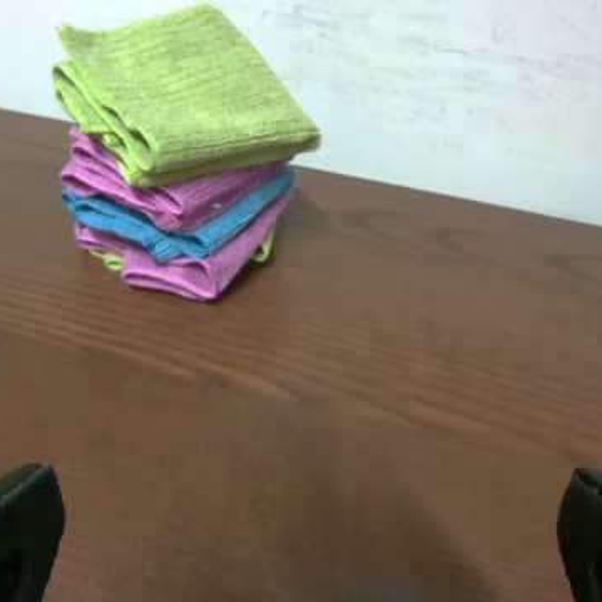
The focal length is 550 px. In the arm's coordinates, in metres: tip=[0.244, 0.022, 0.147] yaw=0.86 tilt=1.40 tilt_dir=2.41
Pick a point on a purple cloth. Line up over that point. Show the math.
Purple cloth: pixel (186, 203)
Where the gripper would land: below the image
Error right in the image ≈ -0.066 m
Error up in the image ≈ 0.256 m
Image right, in the arm's axes = (cos(yaw), sin(yaw)) = (cos(0.86), sin(0.86)) = (0.652, 0.758)
Image up, in the arm's axes = (-sin(yaw), cos(yaw)) = (-0.758, 0.652)
Move = error right × image right + error up × image up = -0.066 × (0.652, 0.758) + 0.256 × (-0.758, 0.652) = (-0.237, 0.117) m
New position = tip + move = (0.244, 0.022) + (-0.237, 0.117) = (0.007, 0.139) m
Length of the move = √((-0.237)² + 0.117²) = 0.264 m
Already lined up (within 0.02 m)? 0.264 ≥ 0.02, so no
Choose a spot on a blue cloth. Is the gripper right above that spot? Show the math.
Blue cloth: pixel (99, 214)
Where the gripper would land: below the image
Error right in the image ≈ -0.128 m
Error up in the image ≈ 0.279 m
Image right, in the arm's axes = (cos(yaw), sin(yaw)) = (cos(0.86), sin(0.86)) = (0.652, 0.758)
Image up, in the arm's axes = (-sin(yaw), cos(yaw)) = (-0.758, 0.652)
Move = error right × image right + error up × image up = -0.128 × (0.652, 0.758) + 0.279 × (-0.758, 0.652) = (-0.295, 0.085) m
New position = tip + move = (0.244, 0.022) + (-0.295, 0.085) = (-0.051, 0.107) m
Length of the move = √((-0.295)² + 0.085²) = 0.307 m
Lined up (within 0.02 m)? 0.307 ≥ 0.02, so no
